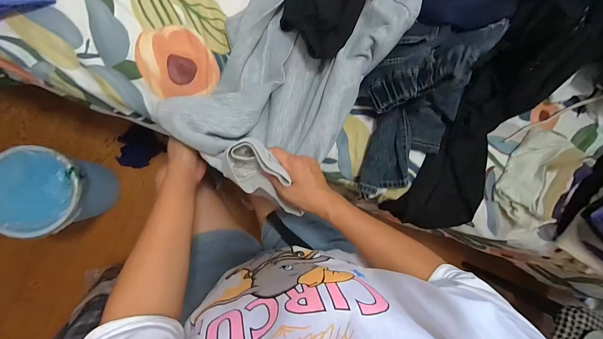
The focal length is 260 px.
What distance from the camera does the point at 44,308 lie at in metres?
0.881

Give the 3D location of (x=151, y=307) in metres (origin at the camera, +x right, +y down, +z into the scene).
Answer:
(-0.186, 0.172, 0.326)

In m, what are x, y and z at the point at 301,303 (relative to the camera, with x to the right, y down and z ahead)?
(0.000, 0.123, 0.242)

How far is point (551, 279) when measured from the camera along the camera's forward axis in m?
0.834

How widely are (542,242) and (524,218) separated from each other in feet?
0.383

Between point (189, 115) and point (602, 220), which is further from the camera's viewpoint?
point (602, 220)

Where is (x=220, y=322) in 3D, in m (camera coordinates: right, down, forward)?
(-0.073, 0.139, 0.239)

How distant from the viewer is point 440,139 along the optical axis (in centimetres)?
56.7

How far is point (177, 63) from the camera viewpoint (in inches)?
20.56

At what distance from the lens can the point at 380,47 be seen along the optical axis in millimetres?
472

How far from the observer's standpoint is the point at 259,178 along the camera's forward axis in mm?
402

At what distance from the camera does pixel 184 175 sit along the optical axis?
426 millimetres

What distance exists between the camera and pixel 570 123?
0.625 m

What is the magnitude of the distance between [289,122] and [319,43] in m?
0.137

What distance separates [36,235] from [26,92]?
0.576 m

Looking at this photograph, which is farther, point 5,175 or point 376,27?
point 5,175

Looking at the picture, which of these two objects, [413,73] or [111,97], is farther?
[111,97]

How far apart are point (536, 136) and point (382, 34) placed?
16.97 inches

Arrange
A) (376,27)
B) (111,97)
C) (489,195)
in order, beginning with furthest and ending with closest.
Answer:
(489,195) > (111,97) > (376,27)

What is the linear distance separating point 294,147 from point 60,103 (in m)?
0.997

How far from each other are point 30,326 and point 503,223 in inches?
55.80

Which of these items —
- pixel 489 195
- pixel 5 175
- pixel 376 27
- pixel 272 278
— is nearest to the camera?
pixel 272 278

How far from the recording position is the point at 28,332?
0.850 m
